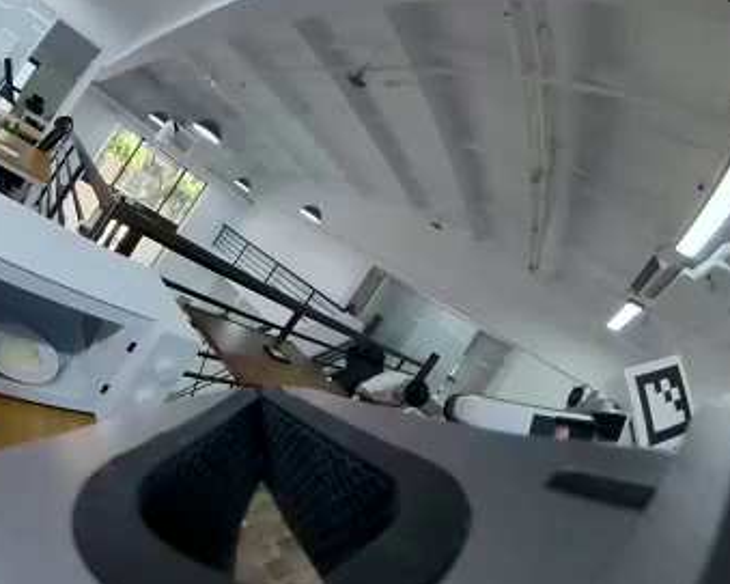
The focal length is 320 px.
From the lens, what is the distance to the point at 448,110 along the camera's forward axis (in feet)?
10.867

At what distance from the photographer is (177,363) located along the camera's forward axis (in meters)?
0.506

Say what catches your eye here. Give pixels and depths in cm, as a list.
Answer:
- plate [20, 354]: 35.4 cm
- microwave [63, 283]: 32.2 cm

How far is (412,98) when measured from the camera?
3280mm

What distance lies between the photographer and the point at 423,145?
4071mm

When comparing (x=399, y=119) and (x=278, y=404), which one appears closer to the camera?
(x=278, y=404)

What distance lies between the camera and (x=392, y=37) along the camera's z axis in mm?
2554

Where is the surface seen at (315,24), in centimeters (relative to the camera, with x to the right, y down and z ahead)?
(-32.5, -273.0, 267.2)

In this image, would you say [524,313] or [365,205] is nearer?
[524,313]

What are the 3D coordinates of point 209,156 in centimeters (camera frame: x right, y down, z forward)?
(-280.5, -252.5, 521.5)

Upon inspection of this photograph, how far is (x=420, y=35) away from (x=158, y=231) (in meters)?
2.759

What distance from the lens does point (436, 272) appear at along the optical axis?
6.124m

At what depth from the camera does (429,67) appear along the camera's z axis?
9.013 feet

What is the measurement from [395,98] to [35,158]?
3.630 m

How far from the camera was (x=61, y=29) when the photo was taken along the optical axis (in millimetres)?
2132

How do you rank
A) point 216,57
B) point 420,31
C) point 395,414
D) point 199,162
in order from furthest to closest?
point 199,162 → point 216,57 → point 420,31 → point 395,414

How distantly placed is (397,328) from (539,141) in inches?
180.17

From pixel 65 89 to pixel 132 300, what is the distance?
5.089 m
